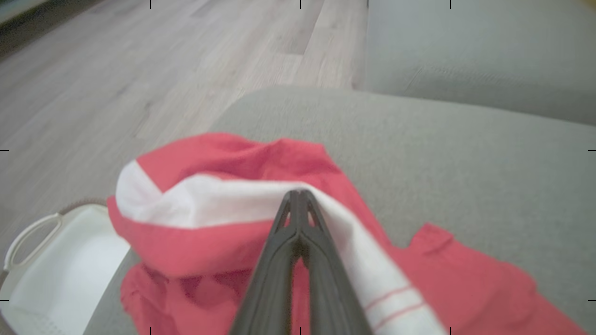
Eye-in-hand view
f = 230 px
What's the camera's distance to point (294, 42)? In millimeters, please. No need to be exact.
1126
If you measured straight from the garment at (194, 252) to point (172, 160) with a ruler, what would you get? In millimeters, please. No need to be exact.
75
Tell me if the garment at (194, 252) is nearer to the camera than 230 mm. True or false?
true
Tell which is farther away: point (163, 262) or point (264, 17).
point (264, 17)
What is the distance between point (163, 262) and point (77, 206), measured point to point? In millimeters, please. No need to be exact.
470
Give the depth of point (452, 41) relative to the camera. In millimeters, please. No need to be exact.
405
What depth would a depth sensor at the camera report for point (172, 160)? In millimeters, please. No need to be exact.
170
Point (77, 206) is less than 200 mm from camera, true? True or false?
false
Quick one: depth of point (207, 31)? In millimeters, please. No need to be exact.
1206
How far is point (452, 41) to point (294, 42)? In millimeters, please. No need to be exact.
863
